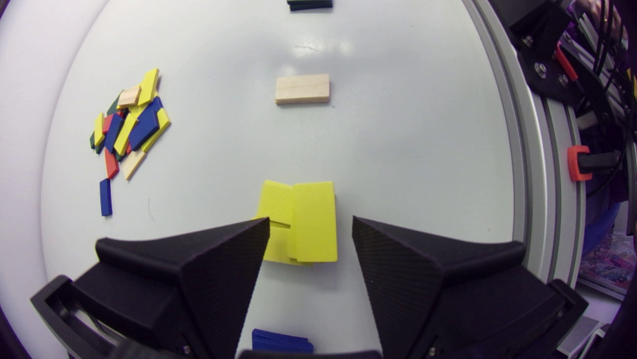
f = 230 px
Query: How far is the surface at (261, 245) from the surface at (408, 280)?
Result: 0.080 m
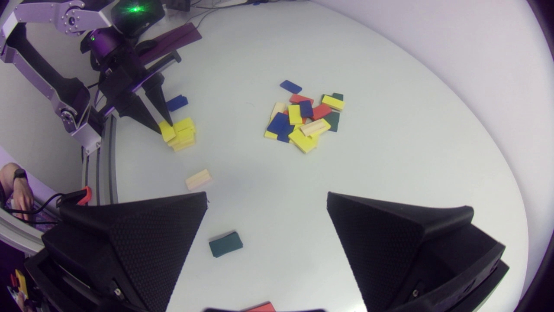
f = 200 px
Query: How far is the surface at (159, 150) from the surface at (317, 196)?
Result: 0.287 m
